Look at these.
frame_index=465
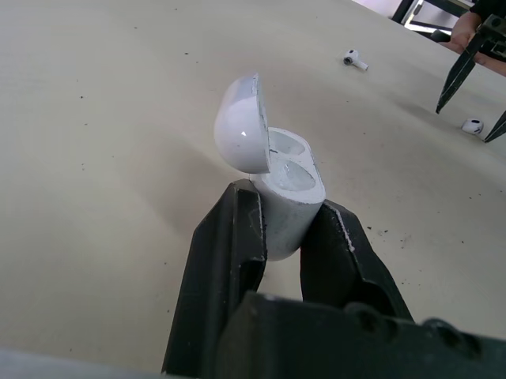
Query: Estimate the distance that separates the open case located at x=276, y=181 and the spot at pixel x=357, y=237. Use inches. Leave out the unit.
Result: 1.0
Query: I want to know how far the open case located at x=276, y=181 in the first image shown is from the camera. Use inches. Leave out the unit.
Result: 3.2
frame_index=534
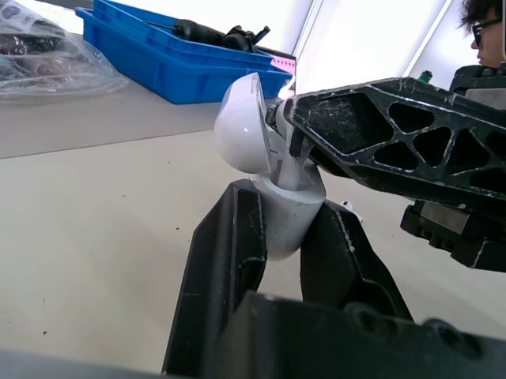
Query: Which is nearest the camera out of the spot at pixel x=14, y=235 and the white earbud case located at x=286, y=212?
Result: white earbud case located at x=286, y=212
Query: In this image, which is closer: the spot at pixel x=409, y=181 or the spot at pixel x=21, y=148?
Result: spot at pixel x=409, y=181
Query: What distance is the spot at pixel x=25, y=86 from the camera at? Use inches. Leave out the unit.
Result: 11.6
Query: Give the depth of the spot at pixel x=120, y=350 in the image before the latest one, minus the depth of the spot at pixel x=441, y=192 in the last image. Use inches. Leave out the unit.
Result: 0.9
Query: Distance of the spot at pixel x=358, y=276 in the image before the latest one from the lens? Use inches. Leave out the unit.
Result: 2.5
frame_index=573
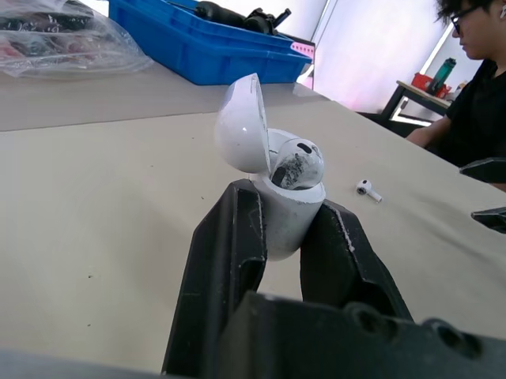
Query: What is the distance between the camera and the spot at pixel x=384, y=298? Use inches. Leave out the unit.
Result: 2.4
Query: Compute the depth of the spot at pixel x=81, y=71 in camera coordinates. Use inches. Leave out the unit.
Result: 12.8
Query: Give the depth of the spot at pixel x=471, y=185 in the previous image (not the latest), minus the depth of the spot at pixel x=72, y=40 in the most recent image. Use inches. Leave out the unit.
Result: -10.3
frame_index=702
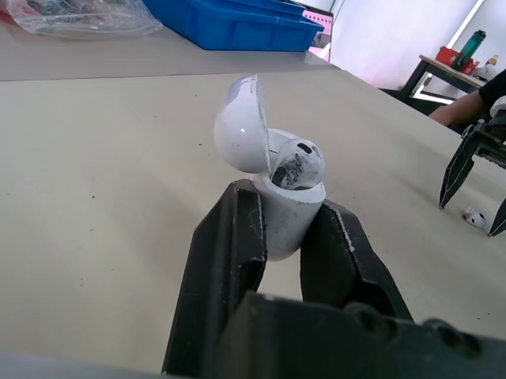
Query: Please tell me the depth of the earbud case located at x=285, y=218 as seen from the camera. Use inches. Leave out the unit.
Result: 3.1
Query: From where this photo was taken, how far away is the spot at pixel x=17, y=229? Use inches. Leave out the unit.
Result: 6.0
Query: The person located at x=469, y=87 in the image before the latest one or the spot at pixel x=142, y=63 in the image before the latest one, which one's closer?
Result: spot at pixel x=142, y=63 in the image before the latest one
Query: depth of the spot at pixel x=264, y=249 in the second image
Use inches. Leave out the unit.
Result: 2.5
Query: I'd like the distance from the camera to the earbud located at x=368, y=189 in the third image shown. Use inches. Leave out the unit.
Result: 13.3
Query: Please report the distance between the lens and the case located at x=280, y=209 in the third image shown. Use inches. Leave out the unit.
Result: 3.0
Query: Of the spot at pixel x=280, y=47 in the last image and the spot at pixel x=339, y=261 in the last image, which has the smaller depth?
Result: spot at pixel x=339, y=261 in the last image
